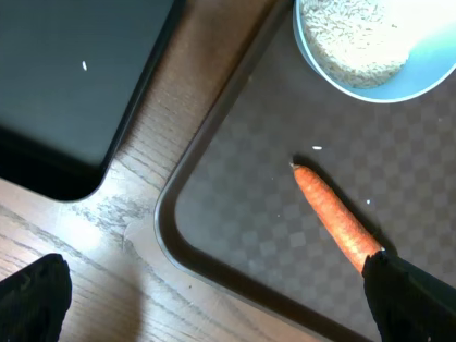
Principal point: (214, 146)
> Vector, fingertips to the carrot, camera axes x right, y up, z backward, centimetres.
(10.7, -3.8, -17.1)
> how far away is the rice from the gripper's fingertips in x, y and z? use centimetres and camera axes x right, y up, z backward, measuring from the fingertips.
(10.2, 10.4, -15.3)
